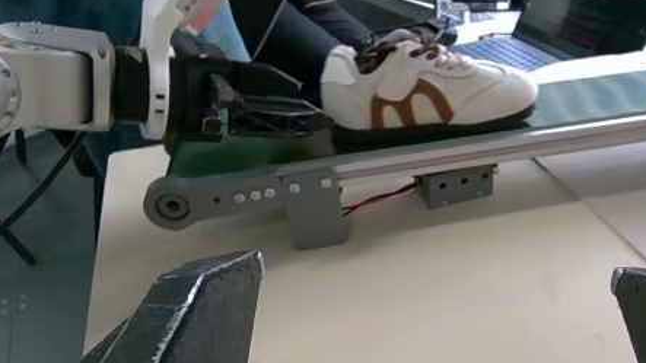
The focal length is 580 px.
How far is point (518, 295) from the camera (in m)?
0.354
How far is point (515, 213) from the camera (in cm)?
42.6
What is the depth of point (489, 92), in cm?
40.2
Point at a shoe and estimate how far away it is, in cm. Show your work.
Position in the image: (401, 88)
Endpoints: (321, 91), (529, 78)
Span in the image = √((529 - 321)² + (91 - 78)²) = 208 px
Actual span ≈ 14.8 cm
Distance = focal length · actual span / span in the image = 580 · 14.8 / 208 = 41.3 cm
